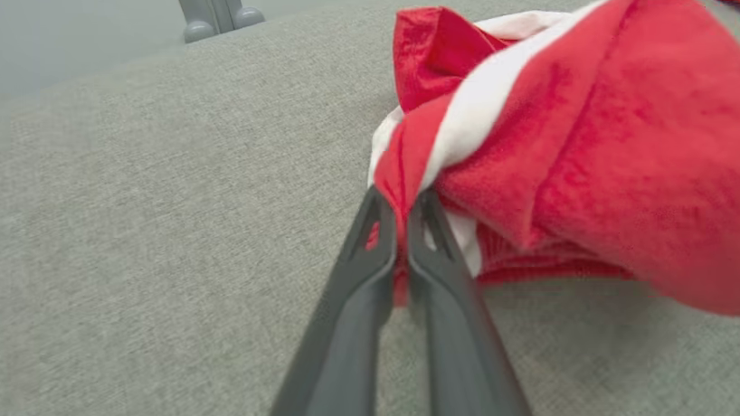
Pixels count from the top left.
<question>The spot at (691,328) — depth? I need it in cm.</question>
<answer>16.0</answer>
<question>20 centimeters: is the garment near (621,151) farther than that from the camera? (Y/N)</question>
<answer>N.</answer>
<question>How much more remote from the camera is the spot at (163,72) than the spot at (221,194)? I need it in cm.</question>
<answer>7.8</answer>
<question>What distance is the spot at (469,43) from the camera at? I need it in cm.</question>
<answer>20.2</answer>
<question>How far away from the viewer does the spot at (538,327) sit? I need it in cm.</question>
<answer>16.0</answer>
<question>How far apart, point to point, are the spot at (221,194) and the garment near (621,151)? I need it in cm.</question>
<answer>16.4</answer>
<question>Camera-to-spot at (132,280) range? I need it in cm.</question>
<answer>17.6</answer>
